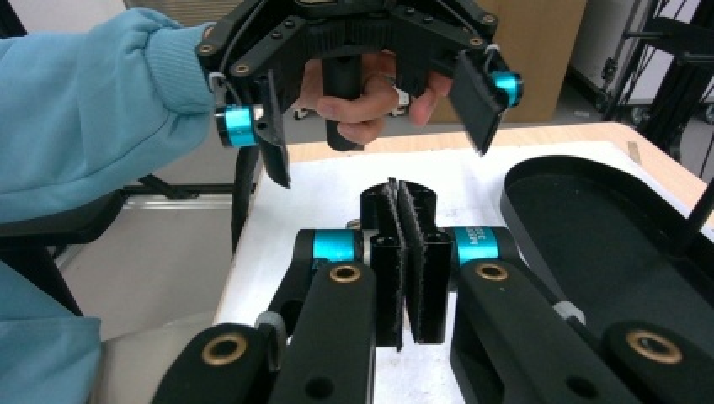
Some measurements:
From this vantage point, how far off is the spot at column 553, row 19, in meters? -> Its depth is about 1.633 m.
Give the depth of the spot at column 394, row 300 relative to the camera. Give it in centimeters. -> It's about 8.4 cm away.
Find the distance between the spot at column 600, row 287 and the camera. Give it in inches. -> That's 13.0 in.
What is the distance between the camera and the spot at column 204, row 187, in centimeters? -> It's 168.7 cm away.
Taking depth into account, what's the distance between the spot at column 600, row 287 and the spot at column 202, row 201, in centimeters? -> That's roughly 162.8 cm.
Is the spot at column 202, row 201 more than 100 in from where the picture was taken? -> no
